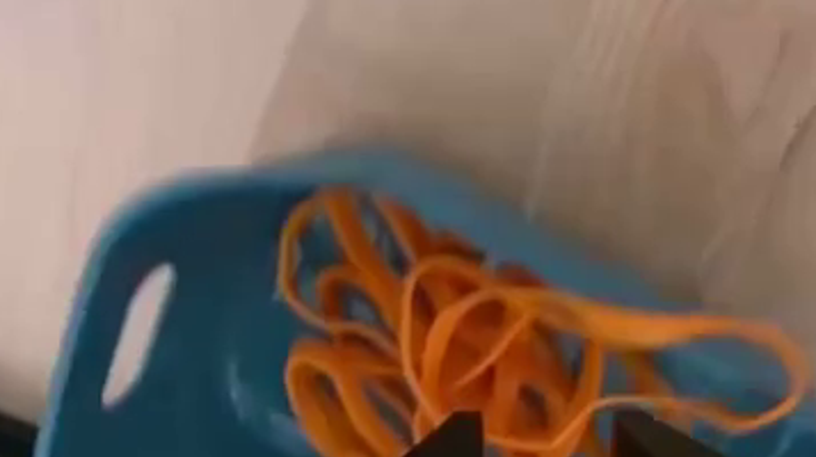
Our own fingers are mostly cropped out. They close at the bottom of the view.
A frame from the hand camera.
remaining gripper advance to the blue basket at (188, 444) = 49mm
the blue basket L/R of the jaws = left
